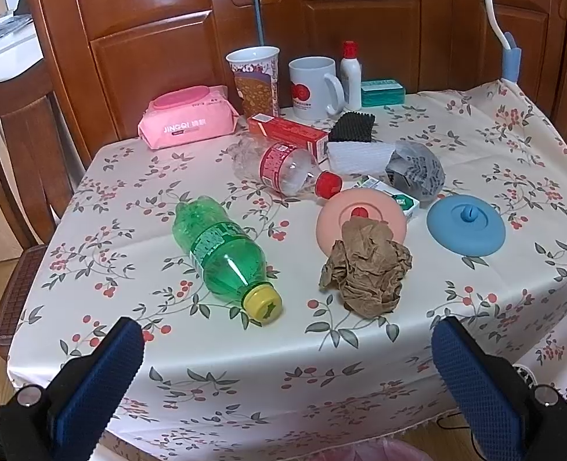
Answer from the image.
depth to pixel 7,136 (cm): 76.9
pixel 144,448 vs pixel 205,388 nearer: pixel 205,388
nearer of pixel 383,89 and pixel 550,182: pixel 550,182
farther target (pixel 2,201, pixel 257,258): pixel 2,201
